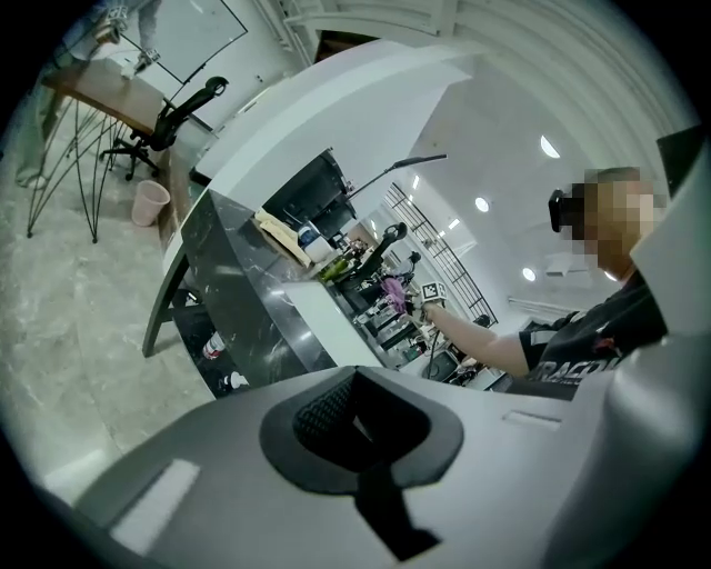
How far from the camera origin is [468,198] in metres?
4.573

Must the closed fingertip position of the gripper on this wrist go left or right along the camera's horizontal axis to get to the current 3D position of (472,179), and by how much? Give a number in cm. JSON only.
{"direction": "right", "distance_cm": 363.8}

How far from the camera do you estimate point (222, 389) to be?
46.2 cm

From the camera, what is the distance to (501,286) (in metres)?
5.263

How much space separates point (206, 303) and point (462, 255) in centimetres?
686.2

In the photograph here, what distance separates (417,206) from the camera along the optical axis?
5694mm

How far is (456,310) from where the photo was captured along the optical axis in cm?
564.6

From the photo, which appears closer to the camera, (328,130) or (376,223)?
(328,130)

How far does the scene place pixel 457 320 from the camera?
50.5 cm

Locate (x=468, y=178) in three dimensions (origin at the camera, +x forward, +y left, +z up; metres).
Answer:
(4.102, -3.560, 3.326)

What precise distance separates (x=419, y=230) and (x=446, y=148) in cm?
292.3

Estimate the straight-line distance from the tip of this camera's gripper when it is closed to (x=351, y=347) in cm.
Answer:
40.7

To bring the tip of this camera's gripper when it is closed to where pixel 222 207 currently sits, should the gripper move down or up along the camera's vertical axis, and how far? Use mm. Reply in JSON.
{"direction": "up", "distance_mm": 236}

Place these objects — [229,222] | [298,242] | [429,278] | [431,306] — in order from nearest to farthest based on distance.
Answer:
1. [229,222]
2. [431,306]
3. [298,242]
4. [429,278]

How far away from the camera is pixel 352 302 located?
1.250m

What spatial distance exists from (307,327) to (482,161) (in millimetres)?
5908

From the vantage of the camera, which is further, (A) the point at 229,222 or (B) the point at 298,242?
(B) the point at 298,242

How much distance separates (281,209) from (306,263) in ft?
2.957

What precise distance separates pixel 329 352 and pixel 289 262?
284 millimetres

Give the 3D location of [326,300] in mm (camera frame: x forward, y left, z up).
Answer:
(577, 94, -53)

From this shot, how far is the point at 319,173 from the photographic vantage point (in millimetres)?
1142

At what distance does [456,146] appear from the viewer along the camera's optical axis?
11.851ft

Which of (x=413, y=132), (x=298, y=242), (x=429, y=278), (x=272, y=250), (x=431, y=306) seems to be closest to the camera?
(x=272, y=250)

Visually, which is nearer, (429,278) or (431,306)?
(431,306)

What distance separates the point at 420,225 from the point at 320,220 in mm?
4989

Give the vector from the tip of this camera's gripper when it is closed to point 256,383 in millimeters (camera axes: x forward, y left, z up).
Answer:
(161, 195, -136)

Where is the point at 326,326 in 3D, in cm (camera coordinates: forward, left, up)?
(44.0, 7.3, -10.9)
